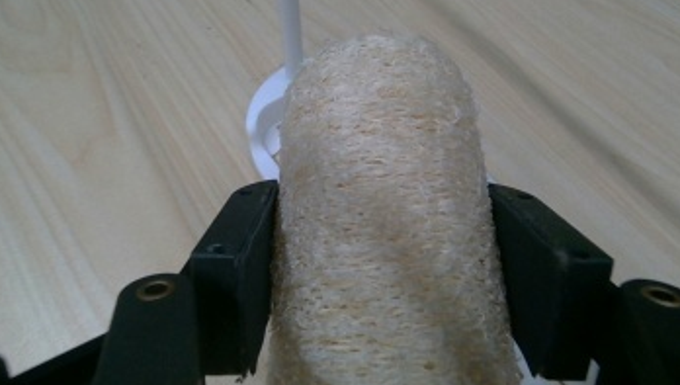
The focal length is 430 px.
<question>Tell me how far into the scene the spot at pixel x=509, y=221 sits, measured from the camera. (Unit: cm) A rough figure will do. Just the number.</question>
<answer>8</answer>
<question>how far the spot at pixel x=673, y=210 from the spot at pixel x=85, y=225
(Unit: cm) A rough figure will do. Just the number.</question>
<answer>23</answer>
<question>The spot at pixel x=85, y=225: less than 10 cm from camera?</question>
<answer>no</answer>
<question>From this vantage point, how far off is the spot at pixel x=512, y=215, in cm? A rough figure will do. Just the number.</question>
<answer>8</answer>
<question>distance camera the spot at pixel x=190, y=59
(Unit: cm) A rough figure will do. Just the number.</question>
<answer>20</answer>
